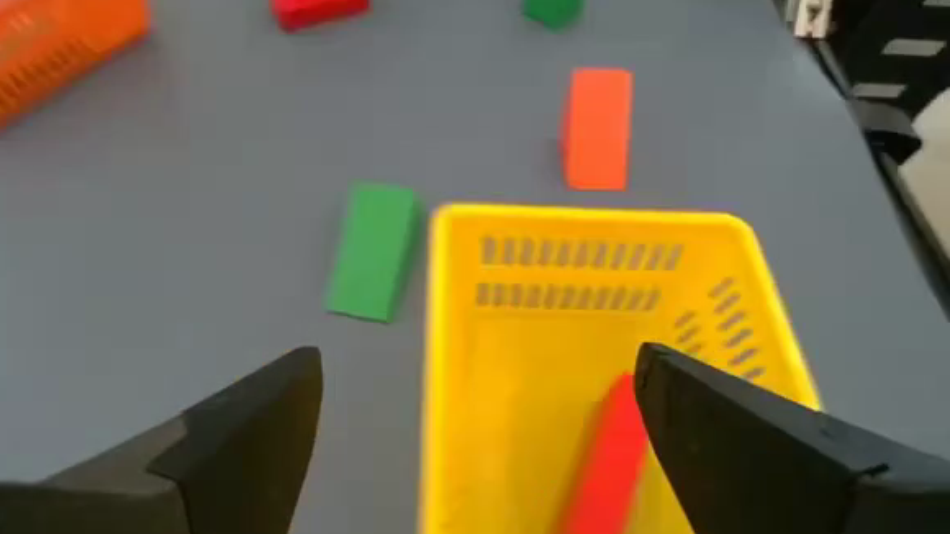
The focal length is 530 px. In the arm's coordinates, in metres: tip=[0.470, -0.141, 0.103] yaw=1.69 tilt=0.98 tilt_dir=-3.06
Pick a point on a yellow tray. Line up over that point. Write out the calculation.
Yellow tray: pixel (474, 390)
Going straight down, the gripper lands at: (458, 454)
Offset right in the image ≈ 0.012 m
Offset up in the image ≈ 0.041 m
Image right, in the arm's axes = (cos(yaw), sin(yaw)) = (cos(1.69), sin(1.69)) = (-0.119, 0.993)
Image up, in the arm's axes = (-sin(yaw), cos(yaw)) = (-0.993, -0.119)
Move = offset right × image right + offset up × image up = 0.012 × (-0.119, 0.993) + 0.041 × (-0.993, -0.119) = (-0.042, 0.007) m
Target = tip + move = (0.470, -0.141) + (-0.042, 0.007) = (0.428, -0.134) m
Distance to move = √((-0.042)² + 0.007²) = 0.043 m
Lined up before moving (within 0.02 m)? 0.043 ≥ 0.02, so no
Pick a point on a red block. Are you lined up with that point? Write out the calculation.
Red block: pixel (603, 472)
Going straight down, the gripper lands at: (458, 454)
Offset right in the image ≈ 0.052 m
Offset up in the image ≈ 0.004 m
Image right, in the arm's axes = (cos(yaw), sin(yaw)) = (cos(1.69), sin(1.69)) = (-0.119, 0.993)
Image up, in the arm's axes = (-sin(yaw), cos(yaw)) = (-0.993, -0.119)
Move = offset right × image right + offset up × image up = 0.052 × (-0.119, 0.993) + 0.004 × (-0.993, -0.119) = (-0.010, 0.051) m
Target = tip + move = (0.470, -0.141) + (-0.010, 0.051) = (0.460, -0.090) m
Distance to move = √((-0.010)² + 0.051²) = 0.052 m
Lined up (within 0.02 m)? 0.052 ≥ 0.02, so no
